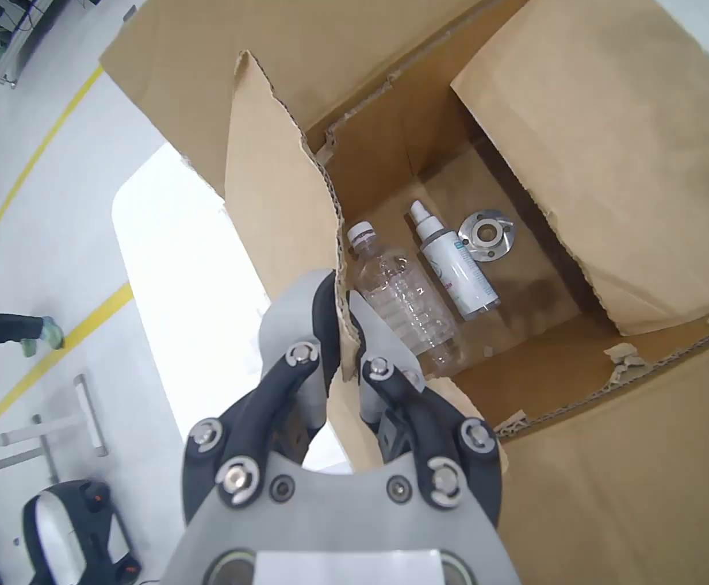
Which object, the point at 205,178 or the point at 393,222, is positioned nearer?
the point at 205,178

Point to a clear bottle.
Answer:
[405, 298]

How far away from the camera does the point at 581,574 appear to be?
131mm

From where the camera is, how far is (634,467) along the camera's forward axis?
13.3 centimetres

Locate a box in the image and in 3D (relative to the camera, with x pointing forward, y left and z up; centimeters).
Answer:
[566,132], at (17.1, -13.5, 10.2)

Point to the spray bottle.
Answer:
[455, 267]

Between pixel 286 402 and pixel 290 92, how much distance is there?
0.195m

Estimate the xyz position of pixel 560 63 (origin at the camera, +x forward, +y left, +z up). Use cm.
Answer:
(16.5, -13.1, 14.5)

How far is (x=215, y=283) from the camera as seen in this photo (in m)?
0.420

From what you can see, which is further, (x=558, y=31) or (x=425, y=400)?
(x=558, y=31)

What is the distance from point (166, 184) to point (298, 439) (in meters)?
0.540

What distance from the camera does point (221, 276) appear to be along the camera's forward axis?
41.8 centimetres

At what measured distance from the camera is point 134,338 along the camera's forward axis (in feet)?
4.337

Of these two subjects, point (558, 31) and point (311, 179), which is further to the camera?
point (558, 31)

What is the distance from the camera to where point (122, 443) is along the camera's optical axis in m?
1.336

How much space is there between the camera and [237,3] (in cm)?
14.9

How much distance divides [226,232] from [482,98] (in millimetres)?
369

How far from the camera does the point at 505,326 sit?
29.7 cm

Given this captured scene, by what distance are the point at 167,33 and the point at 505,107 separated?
0.224 m

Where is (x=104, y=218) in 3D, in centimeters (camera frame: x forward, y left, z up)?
(142.7, 140.2, 41.7)
